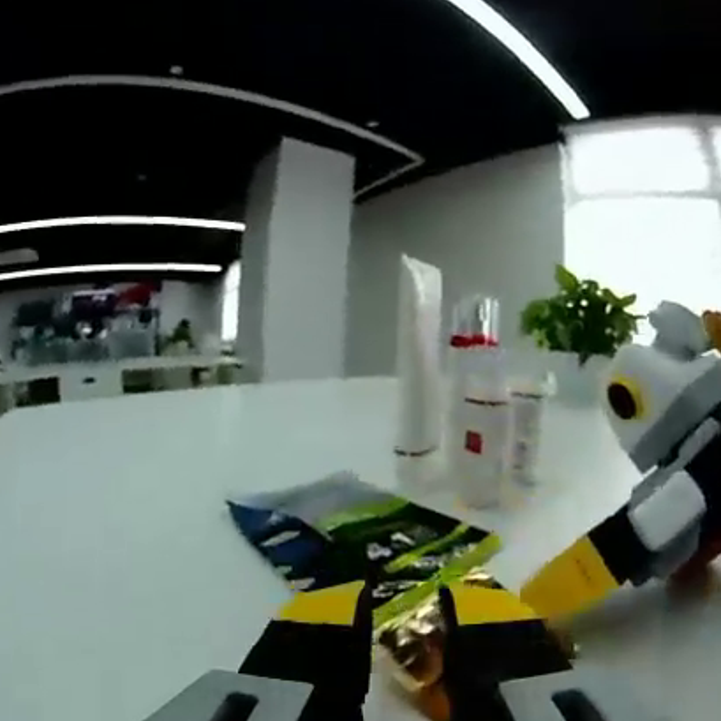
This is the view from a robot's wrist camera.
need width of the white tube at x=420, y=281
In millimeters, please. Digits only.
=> 33
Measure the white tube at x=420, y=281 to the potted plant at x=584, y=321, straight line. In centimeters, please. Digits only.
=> 77.8
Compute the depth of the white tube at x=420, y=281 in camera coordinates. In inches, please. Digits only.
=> 10.7
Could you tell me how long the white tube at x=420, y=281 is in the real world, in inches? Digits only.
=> 6.4
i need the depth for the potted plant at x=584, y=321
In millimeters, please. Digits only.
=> 874
